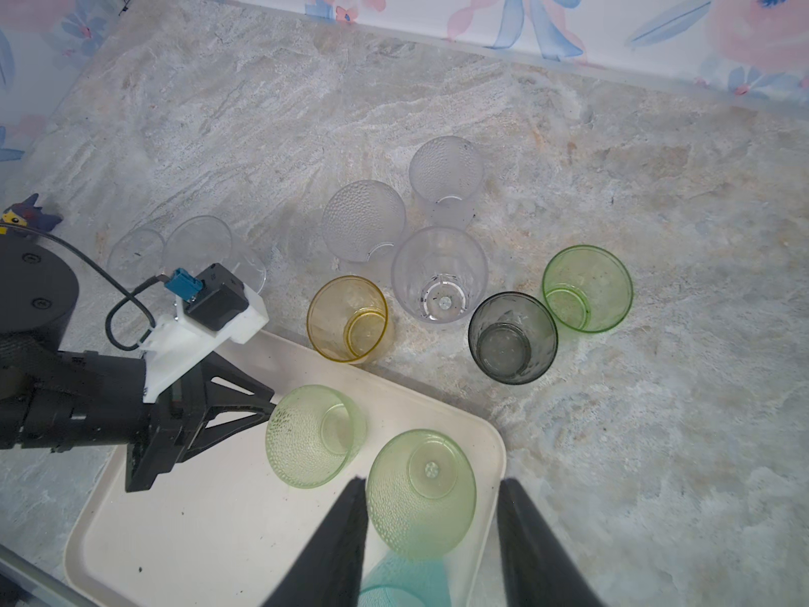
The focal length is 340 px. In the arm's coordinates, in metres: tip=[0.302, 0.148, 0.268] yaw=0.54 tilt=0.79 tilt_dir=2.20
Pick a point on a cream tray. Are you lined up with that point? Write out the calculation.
Cream tray: at (193, 530)
Spot straight below the gripper: (449, 452)
Gap right in the image ≈ -0.256 m
Gap up in the image ≈ -0.075 m
Image right, in the arm's axes = (cos(yaw), sin(yaw)) = (cos(0.54), sin(0.54)) = (0.858, 0.514)
Image up, in the arm's axes = (-sin(yaw), cos(yaw)) = (-0.514, 0.858)
Move = gap right × image right + gap up × image up = -0.256 × (0.858, 0.514) + (-0.075) × (-0.514, 0.858) = (-0.181, -0.196) m
Target = tip + move = (0.302, 0.148) + (-0.181, -0.196) = (0.121, -0.048) m
Length of the move = √((-0.181)² + (-0.196)²) = 0.267 m
Lined up (within 0.02 m)? 0.267 ≥ 0.02, so no
